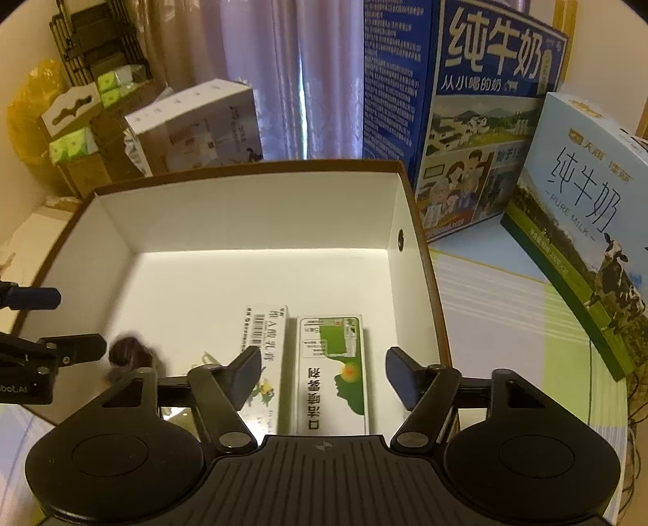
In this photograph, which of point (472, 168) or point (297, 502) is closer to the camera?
point (297, 502)

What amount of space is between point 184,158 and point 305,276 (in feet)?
0.825

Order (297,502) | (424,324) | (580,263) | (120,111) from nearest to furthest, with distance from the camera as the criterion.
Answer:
(297,502) < (424,324) < (580,263) < (120,111)

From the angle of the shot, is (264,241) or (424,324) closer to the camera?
(424,324)

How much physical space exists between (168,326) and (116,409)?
0.842ft

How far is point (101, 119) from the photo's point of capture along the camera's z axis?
2.279 feet

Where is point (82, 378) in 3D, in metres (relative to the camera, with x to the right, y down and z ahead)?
(-0.249, 0.102, 0.226)

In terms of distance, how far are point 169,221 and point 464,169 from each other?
1.057 ft

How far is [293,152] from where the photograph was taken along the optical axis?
1385 millimetres

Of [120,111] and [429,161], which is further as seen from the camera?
[120,111]

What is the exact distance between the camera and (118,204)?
28.1 cm

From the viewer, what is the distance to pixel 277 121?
1284mm

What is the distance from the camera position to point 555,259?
0.286 metres

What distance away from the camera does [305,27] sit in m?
0.871

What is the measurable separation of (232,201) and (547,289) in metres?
0.376

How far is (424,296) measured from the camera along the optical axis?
187mm

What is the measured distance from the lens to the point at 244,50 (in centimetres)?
103.1

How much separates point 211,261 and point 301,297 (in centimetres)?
12.1

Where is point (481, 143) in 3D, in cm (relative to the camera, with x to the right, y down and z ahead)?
(15.6, -13.5, 24.9)

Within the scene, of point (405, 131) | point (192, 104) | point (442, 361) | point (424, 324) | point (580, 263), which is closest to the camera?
point (442, 361)

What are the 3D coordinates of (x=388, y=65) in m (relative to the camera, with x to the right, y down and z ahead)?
(0.054, -0.179, 0.202)

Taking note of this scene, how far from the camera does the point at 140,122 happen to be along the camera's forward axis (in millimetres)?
328

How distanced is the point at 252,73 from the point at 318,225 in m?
1.236
